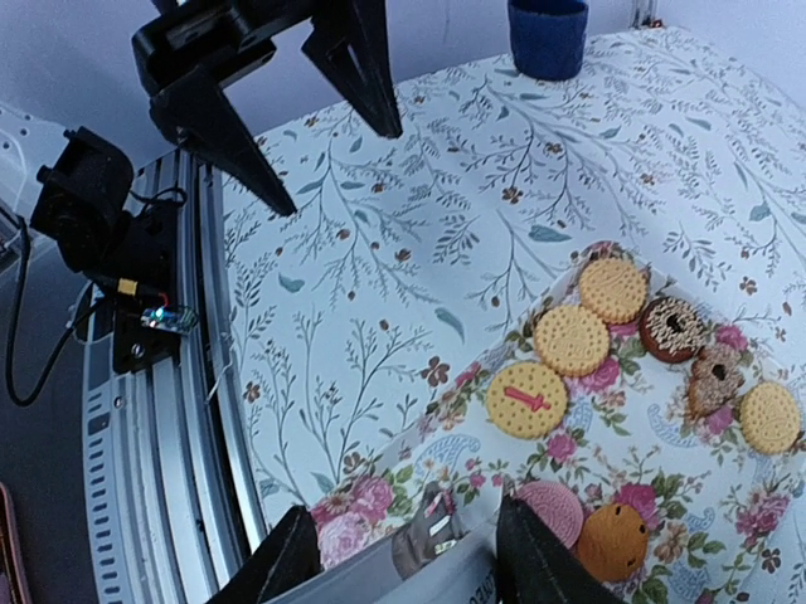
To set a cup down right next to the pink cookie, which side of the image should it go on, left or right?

Right

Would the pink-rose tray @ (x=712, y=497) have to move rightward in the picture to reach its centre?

No

